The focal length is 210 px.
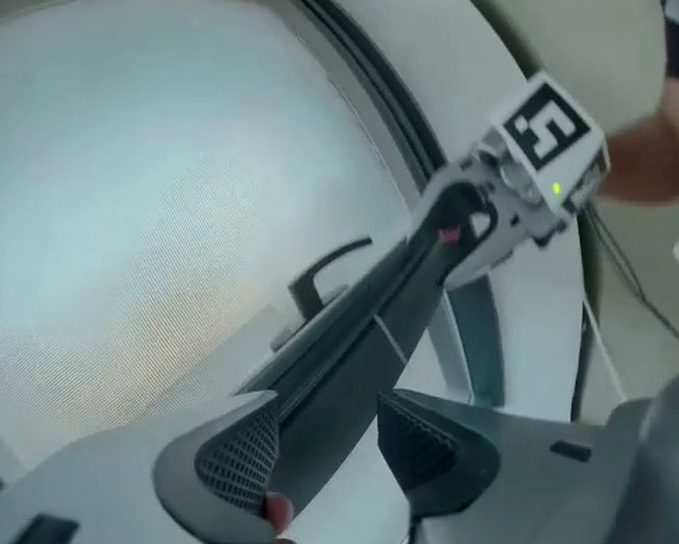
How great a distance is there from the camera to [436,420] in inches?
2.64

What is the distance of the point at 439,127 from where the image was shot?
430 mm

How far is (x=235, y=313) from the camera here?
0.180 metres

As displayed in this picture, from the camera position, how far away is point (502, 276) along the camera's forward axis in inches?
19.25

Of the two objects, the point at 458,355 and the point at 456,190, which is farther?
the point at 458,355

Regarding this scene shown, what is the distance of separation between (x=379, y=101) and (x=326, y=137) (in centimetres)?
18.6

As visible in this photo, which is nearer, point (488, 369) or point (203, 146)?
point (203, 146)

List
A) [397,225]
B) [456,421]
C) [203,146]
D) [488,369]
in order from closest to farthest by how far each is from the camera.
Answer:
[456,421] → [203,146] → [397,225] → [488,369]

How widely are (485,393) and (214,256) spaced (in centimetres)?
93.1

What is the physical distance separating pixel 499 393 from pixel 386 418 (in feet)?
2.723

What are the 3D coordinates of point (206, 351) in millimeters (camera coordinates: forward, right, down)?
(155, -117, 68)

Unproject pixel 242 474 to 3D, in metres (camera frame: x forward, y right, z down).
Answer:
(0.061, -0.041, 0.086)

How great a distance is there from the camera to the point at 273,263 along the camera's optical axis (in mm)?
218

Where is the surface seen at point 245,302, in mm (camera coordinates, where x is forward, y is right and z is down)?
(188, -90, 29)

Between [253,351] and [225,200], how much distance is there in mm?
156

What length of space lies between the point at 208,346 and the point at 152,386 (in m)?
0.060

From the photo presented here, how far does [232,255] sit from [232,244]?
12 millimetres

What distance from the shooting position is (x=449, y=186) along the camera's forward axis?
196 millimetres

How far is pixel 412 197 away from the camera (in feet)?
1.521

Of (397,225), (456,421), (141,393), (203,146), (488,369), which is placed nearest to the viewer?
(456,421)

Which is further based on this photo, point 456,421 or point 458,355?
point 458,355

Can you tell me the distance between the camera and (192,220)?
17.0cm

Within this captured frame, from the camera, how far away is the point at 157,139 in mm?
154
